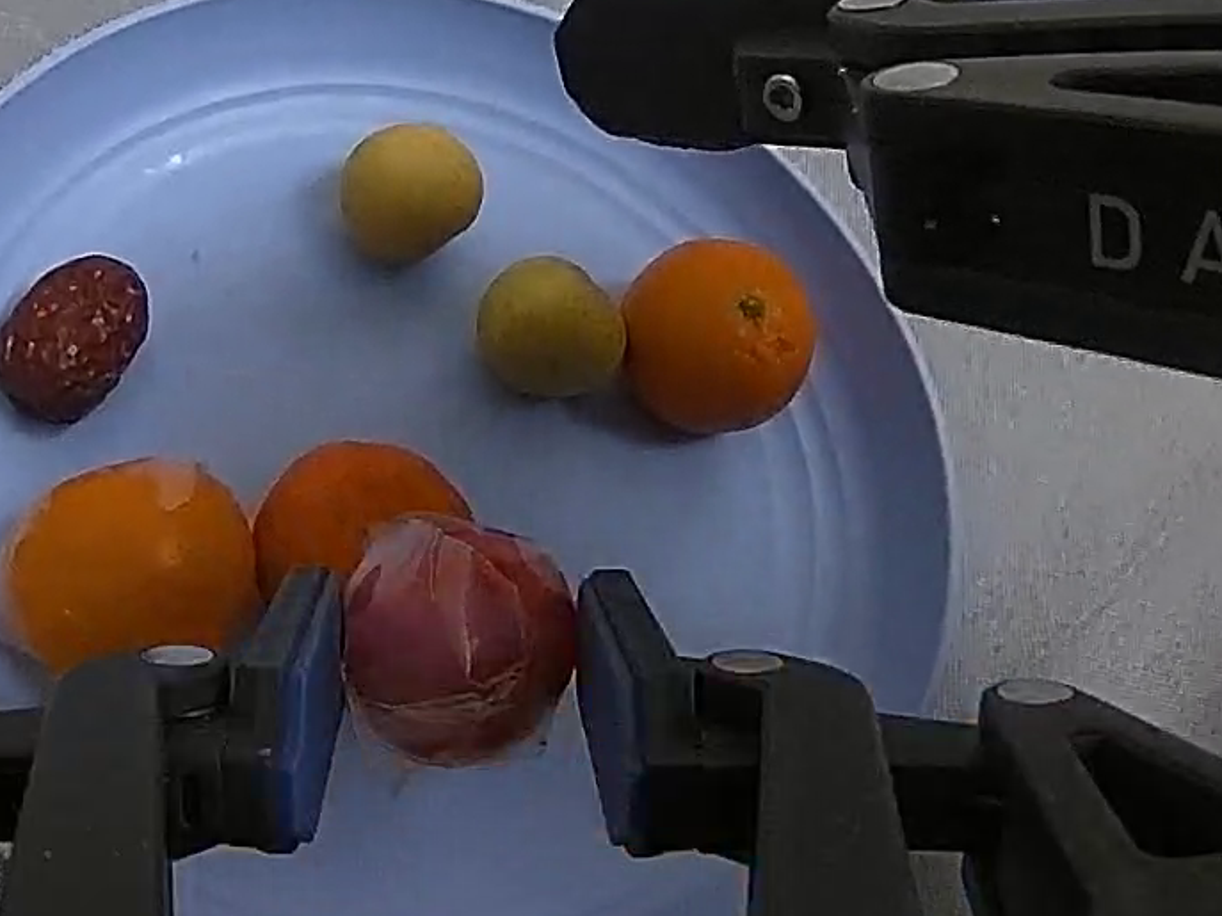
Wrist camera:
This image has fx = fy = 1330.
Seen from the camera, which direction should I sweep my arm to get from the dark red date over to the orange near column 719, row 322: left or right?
right
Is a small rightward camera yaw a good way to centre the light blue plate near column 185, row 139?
no
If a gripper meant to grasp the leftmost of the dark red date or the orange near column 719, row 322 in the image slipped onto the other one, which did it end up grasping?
the orange
